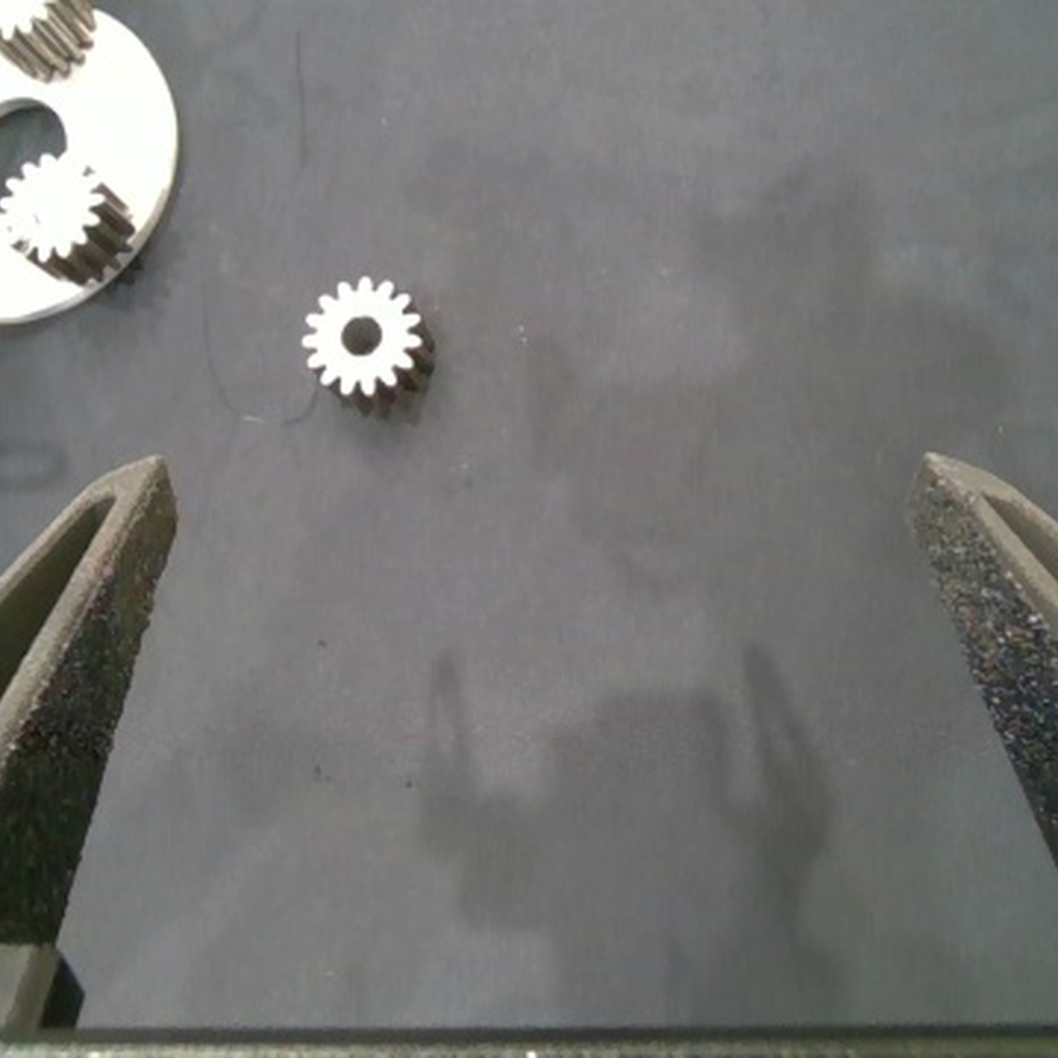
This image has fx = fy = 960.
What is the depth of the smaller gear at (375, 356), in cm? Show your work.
Actual size ≈ 4.4 cm
Edges: (335, 291), (401, 399)
Size in the image = sqrt((401 - 335)^2 + (399 - 291)^2) = 127 px
Distance from the camera = focal length * actual size / size in the image = 960 * 4.4 / 127 = 33.3 cm
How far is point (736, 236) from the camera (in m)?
0.333
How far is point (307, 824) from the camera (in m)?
0.332
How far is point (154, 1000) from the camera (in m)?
0.333
